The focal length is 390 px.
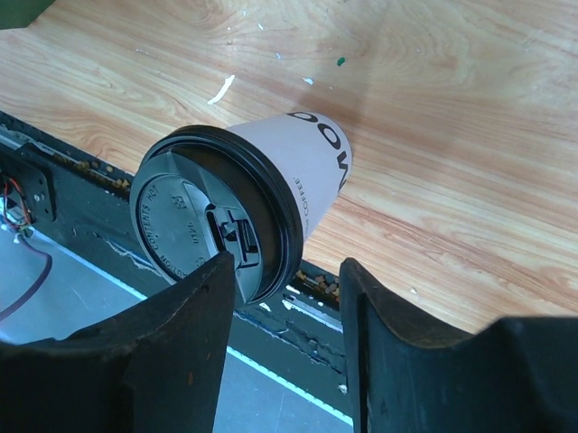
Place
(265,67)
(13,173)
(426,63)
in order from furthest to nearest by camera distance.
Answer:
(13,173) > (265,67) > (426,63)

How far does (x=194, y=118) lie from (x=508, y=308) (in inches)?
10.46

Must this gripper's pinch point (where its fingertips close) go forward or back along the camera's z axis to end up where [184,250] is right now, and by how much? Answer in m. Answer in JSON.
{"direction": "forward", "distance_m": 0.038}

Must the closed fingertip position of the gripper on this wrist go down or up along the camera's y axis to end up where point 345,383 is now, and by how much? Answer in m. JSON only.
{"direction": "down", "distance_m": 0.134}

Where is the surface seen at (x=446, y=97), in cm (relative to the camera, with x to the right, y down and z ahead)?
(8.9, -6.7, 21.4)

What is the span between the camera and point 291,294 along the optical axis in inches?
13.49

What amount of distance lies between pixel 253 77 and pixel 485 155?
15.8cm

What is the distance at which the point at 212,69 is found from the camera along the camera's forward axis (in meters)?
0.28

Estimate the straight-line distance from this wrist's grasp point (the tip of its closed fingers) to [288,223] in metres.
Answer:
0.02

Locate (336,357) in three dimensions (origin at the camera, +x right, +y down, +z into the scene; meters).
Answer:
(0.043, 0.127, 0.347)

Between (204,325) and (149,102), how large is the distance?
0.27 meters

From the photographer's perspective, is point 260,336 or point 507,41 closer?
point 507,41

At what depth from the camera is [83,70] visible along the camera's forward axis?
0.35m

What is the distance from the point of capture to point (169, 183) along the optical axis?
172 mm

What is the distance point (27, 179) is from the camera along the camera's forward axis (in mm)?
458

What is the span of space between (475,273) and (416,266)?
3.8 cm

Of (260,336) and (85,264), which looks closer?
(260,336)

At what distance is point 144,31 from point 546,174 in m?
0.29

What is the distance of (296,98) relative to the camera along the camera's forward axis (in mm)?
259

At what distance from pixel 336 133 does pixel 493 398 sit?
21.6 centimetres

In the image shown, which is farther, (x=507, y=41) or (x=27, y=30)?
(x=27, y=30)

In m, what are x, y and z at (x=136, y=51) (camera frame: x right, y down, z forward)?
(-0.120, -0.130, 0.307)

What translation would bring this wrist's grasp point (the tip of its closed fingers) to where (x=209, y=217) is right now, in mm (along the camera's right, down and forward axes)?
(-34, -17, 20)

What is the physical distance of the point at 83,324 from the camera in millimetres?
570

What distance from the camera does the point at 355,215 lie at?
0.28 m

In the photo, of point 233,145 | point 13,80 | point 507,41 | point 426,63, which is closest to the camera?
point 233,145

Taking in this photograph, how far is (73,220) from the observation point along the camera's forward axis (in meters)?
0.46
